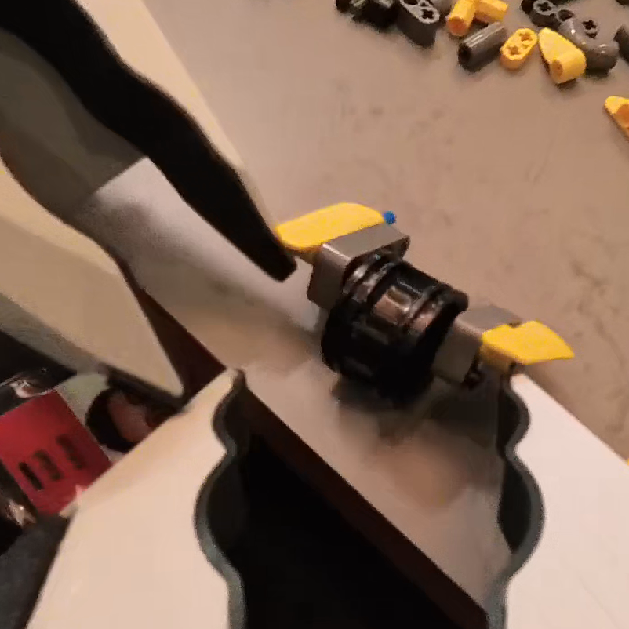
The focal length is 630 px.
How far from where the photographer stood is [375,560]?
16.7 centimetres

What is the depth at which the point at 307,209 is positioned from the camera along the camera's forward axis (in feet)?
0.610

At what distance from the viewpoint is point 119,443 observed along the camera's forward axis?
9.54 inches

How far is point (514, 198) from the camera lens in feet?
0.622
